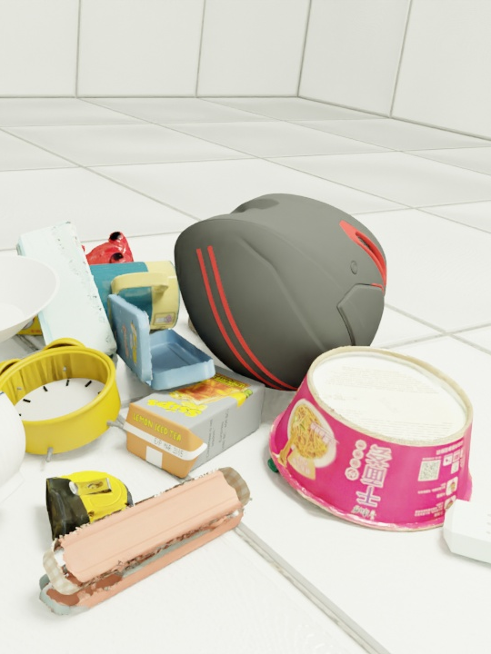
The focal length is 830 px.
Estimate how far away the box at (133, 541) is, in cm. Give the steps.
Edges: (40, 590), (247, 486)
Real size: about 16.7 cm
Apparent size = sqrt((247 - 40)^2 + (590 - 486)^2) = 232 px
Depth = focal length * real size / apparent size = 830 * 16.7 / 232 = 59.7 cm
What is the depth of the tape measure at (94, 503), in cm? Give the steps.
Edges: (49, 521), (127, 486)
Real size: about 6.4 cm
Apparent size = sqrt((127 - 49)^2 + (521 - 486)^2) = 85 px
Depth = focal length * real size / apparent size = 830 * 6.4 / 85 = 62.5 cm
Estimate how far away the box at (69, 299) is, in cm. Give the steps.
Edges: (64, 223), (106, 354)
Real size: about 14.9 cm
Apparent size = sqrt((106 - 64)^2 + (354 - 223)^2) = 138 px
Depth = focal length * real size / apparent size = 830 * 14.9 / 138 = 89.6 cm
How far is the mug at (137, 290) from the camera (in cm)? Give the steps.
Edges: (98, 295), (179, 295)
Real size: about 9.4 cm
Apparent size = 179 - 98 = 81 px
Depth = focal length * real size / apparent size = 830 * 9.4 / 81 = 96.3 cm
